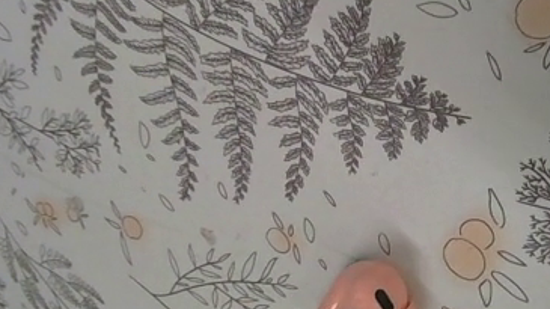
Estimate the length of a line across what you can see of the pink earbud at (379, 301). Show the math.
Actual size ≈ 2.3 cm
Endpoints: (329, 293), (416, 308)
Size in pixels = √((416 - 329)² + (308 - 293)²) = 88 px
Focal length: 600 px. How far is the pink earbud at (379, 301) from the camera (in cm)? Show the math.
Depth = focal length · actual size / size in pixels = 600 · 2.3 / 88 = 15.7 cm
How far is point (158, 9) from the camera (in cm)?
17.2
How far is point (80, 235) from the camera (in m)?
0.210
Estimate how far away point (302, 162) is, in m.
0.161
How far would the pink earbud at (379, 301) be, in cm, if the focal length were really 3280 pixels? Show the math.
Depth = focal length · actual size / size in pixels = 3280 · 2.3 / 88 = 85.7 cm
